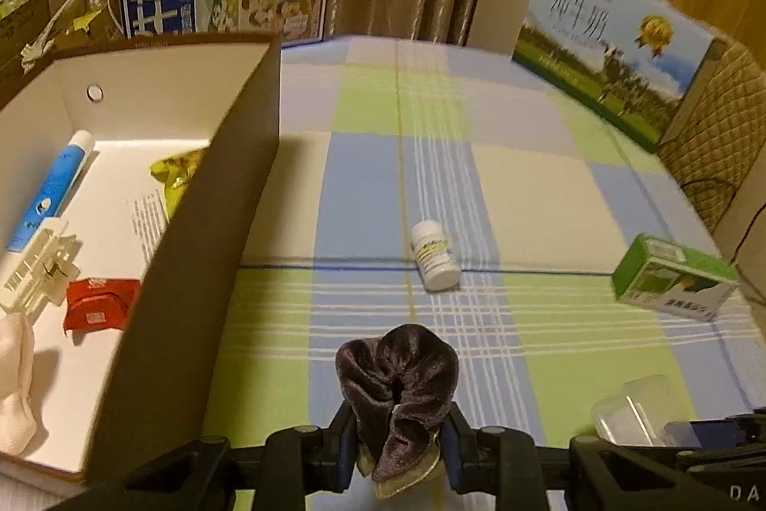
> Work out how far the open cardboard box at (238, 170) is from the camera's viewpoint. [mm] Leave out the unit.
251
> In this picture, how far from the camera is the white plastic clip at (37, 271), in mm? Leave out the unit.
225
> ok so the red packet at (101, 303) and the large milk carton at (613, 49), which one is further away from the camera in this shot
large milk carton
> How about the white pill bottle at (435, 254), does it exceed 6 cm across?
Nope
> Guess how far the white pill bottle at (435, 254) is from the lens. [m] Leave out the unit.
0.298
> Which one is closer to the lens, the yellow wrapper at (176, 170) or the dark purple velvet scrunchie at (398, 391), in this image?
dark purple velvet scrunchie
